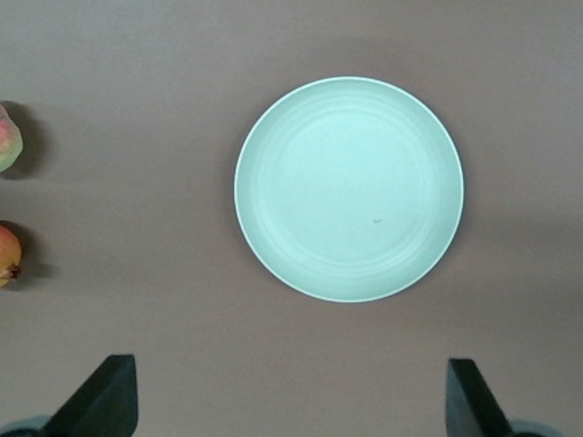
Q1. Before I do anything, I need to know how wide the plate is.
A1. Just about 0.227 meters.

